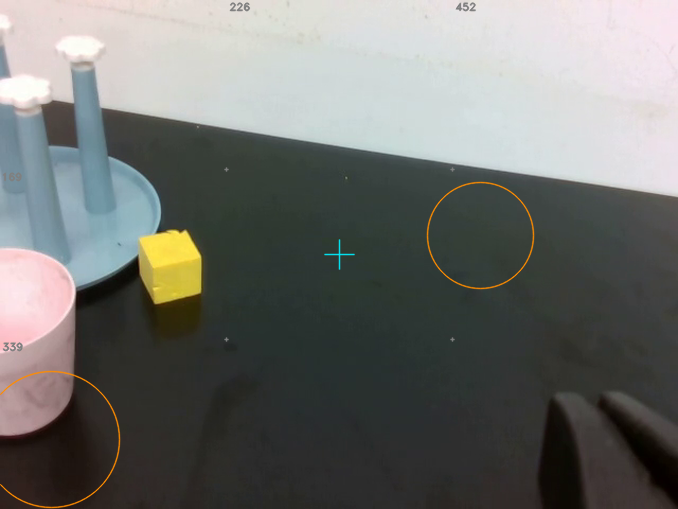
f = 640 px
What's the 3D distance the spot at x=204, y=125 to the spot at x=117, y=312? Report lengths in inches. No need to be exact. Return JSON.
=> {"answer_in": 8}
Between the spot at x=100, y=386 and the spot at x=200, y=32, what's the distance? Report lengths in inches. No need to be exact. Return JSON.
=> {"answer_in": 11}
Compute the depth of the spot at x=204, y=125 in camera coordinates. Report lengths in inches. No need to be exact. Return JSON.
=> {"answer_in": 19}
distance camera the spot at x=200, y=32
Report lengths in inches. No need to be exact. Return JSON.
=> {"answer_in": 18}
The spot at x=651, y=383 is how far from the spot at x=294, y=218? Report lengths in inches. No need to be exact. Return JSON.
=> {"answer_in": 9}
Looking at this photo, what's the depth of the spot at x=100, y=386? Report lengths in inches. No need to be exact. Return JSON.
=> {"answer_in": 12}
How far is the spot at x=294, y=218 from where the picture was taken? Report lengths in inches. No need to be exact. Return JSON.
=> {"answer_in": 16}
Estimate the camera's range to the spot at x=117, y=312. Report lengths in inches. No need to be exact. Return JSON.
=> {"answer_in": 13}
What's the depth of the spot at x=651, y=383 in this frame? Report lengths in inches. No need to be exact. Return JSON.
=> {"answer_in": 14}
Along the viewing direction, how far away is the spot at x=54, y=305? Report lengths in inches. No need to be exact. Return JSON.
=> {"answer_in": 11}
